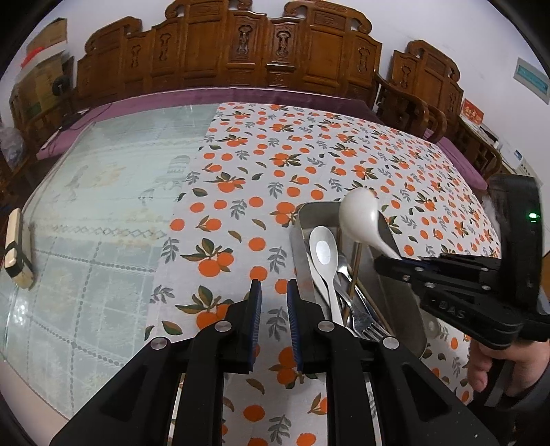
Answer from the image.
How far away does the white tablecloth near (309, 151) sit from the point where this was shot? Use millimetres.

415 millimetres.

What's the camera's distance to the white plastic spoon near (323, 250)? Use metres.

0.242 metres.

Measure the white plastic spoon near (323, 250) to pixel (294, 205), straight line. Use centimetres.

10.2 centimetres.

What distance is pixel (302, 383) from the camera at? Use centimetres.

18.0 centimetres.

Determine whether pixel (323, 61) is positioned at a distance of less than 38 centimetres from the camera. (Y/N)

N.

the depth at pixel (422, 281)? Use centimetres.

12.8 centimetres.

